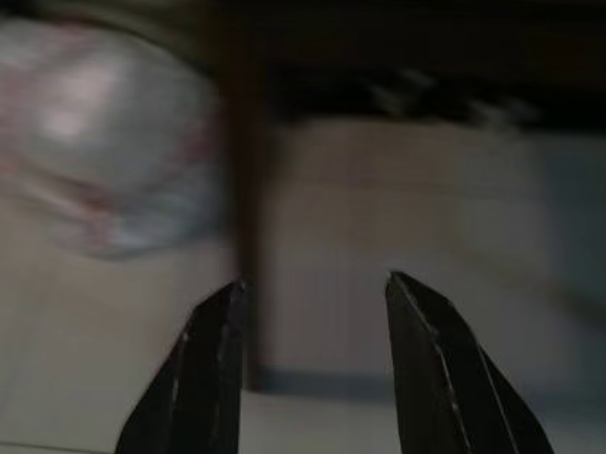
- farther from camera: point (x=194, y=375) or point (x=110, y=63)?
= point (x=110, y=63)
- How far does the camera sit from point (x=215, y=339) (centimeters)? Roughly is fine. Leave out the unit.
= 9
- distance from camera to point (x=120, y=260) (centimeters)? Roughly is fine. Leave out the unit.
= 105
